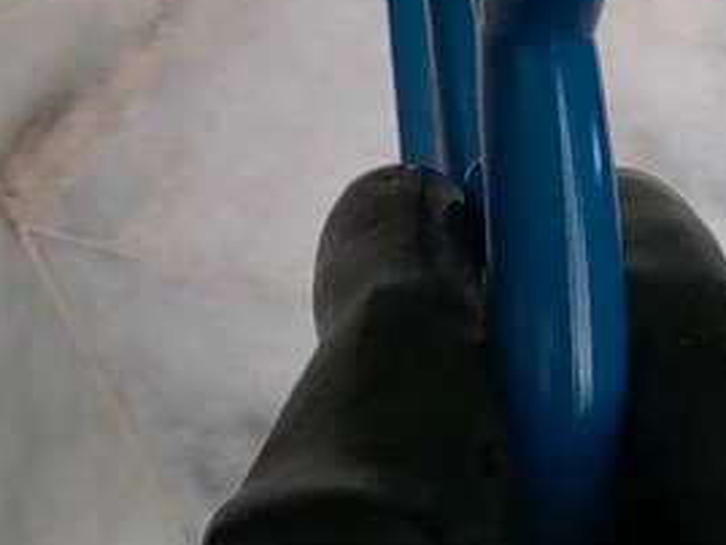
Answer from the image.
Estimate how far from the lens the spot at 665,389 is. Give it in centimetres. Answer in JSON.
=> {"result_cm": 6.5}
Which of these is closer to the viewer: the spot at 549,287 or the spot at 20,219? Answer in JSON.
=> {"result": "spot at 549,287"}
Is the spot at 165,168 further away from the camera than the spot at 681,365? Answer in JSON.
=> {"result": true}
the spot at 49,513 further than 46cm from cam
Answer in JSON.
=> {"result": true}
How far back from the lens is the spot at 192,211 (centimetres)? Answer in JSON.
=> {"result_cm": 66.2}
need distance the spot at 681,365 to the spot at 549,287
Give it in centimetres. Answer in JSON.
=> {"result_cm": 0.9}
